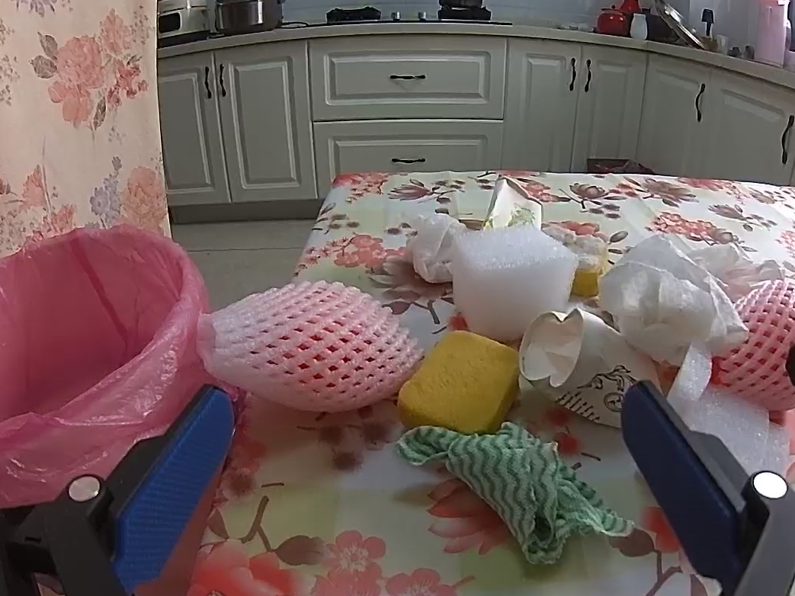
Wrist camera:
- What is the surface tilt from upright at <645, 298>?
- ~33°.
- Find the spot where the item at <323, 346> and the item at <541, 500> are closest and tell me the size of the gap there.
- ~32mm.
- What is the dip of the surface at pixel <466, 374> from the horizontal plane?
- ~4°.
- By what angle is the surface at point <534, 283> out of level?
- ~77°.
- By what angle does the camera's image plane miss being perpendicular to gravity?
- ~56°.
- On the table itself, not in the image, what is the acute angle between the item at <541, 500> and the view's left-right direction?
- ~46°.
